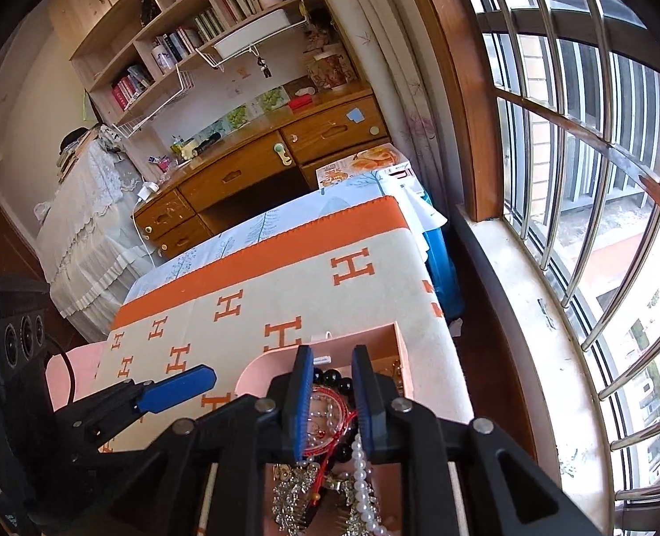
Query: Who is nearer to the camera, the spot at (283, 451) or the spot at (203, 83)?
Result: The spot at (283, 451).
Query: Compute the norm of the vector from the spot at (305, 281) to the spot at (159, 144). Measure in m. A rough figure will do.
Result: ~1.55 metres.
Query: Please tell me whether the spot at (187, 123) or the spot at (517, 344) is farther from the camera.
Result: The spot at (187, 123).
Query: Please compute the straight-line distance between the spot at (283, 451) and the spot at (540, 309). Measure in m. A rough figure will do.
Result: ~0.66 metres.
